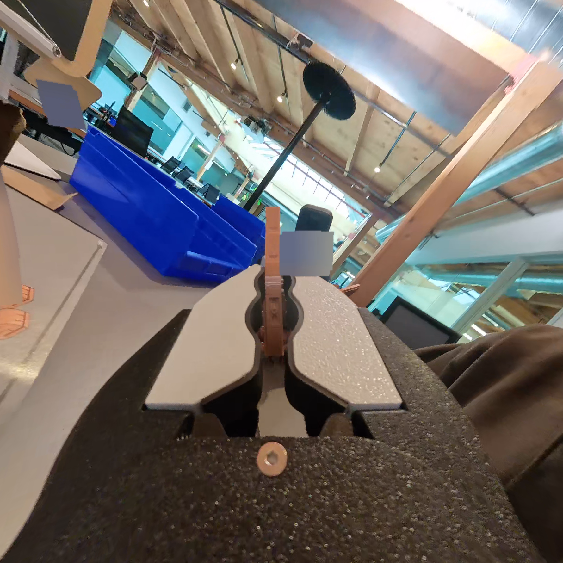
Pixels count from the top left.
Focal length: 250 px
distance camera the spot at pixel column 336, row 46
Roughly 80.7 inches from the viewpoint.
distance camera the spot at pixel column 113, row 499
Roughly 1.7 inches from the viewpoint.
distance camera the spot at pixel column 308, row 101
Roughly 186.8 inches from the viewpoint.
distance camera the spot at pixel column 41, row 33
Roughly 14.7 inches from the viewpoint.
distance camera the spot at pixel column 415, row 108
Roughly 78.7 inches from the viewpoint.
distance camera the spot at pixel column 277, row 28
Roughly 145.8 inches from the viewpoint.
